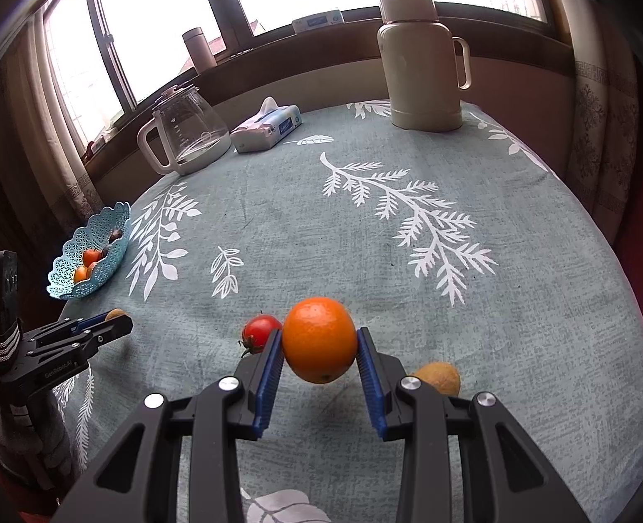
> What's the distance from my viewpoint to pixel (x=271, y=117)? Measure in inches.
16.8
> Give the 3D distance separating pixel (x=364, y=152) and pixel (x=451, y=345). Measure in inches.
10.5
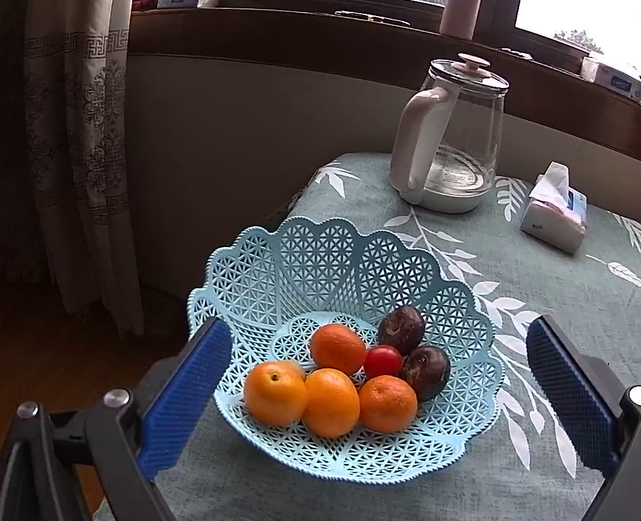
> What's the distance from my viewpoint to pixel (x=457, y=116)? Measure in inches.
16.3
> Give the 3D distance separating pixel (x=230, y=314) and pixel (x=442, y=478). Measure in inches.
7.2
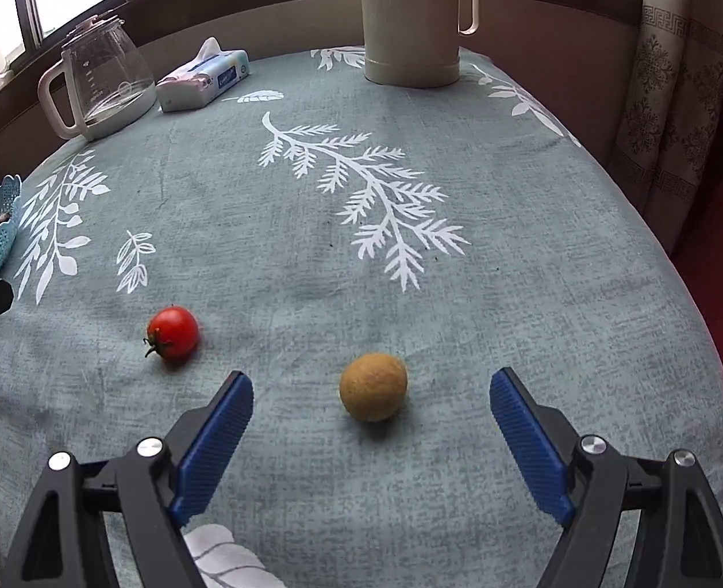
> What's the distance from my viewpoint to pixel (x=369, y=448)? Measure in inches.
5.2
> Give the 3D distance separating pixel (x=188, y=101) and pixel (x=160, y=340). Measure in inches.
15.5
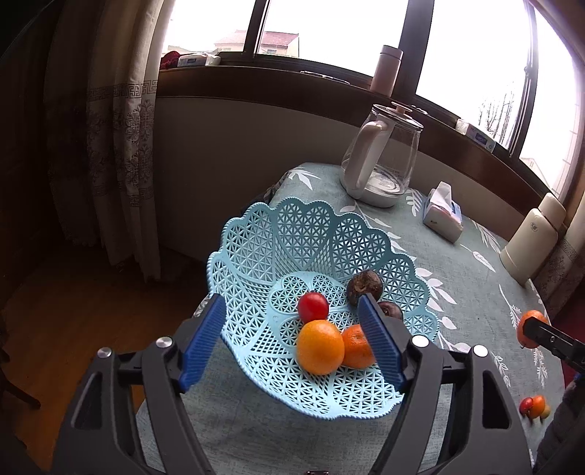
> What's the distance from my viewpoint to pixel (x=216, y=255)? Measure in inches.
6.1
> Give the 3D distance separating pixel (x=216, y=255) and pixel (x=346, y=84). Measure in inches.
23.2
